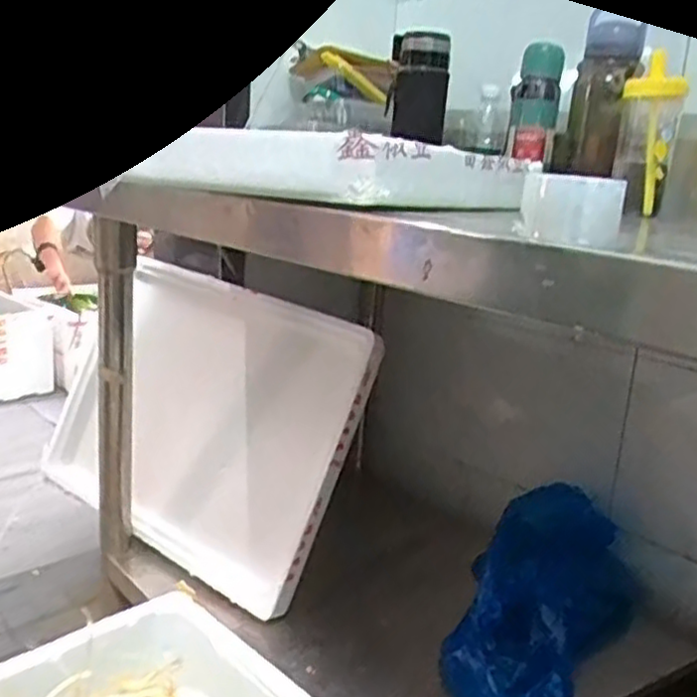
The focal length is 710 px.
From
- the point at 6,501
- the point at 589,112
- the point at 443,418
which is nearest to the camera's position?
the point at 589,112

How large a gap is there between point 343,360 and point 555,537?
0.436 meters

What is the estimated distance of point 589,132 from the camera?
3.263 feet

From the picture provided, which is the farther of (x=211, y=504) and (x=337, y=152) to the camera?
(x=211, y=504)

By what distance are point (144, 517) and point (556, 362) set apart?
71.3cm

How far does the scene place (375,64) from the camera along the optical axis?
3.853ft

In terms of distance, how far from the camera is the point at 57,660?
2.522ft

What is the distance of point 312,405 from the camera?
1.039 meters

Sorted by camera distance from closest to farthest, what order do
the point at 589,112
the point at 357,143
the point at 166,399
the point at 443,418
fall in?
1. the point at 357,143
2. the point at 589,112
3. the point at 166,399
4. the point at 443,418

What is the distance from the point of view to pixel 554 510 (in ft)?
3.642

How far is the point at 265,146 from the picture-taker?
0.594m

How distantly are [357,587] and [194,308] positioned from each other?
52.0 cm

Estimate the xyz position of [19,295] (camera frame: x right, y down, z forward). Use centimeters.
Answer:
(-115.5, -18.6, 248.8)

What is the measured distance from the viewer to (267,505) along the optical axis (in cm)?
105.7

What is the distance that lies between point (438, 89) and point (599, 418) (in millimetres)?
562

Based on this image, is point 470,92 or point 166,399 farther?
point 166,399

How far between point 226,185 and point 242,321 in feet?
1.764

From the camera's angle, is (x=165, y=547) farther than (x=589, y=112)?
Yes

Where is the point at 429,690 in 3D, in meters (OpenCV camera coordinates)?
(0.105, 0.443, 0.917)

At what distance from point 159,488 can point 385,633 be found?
1.400 feet

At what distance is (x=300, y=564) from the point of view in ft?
3.311

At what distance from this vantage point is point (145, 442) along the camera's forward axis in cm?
118.8

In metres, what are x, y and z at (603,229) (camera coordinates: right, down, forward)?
(0.158, -0.074, 0.441)
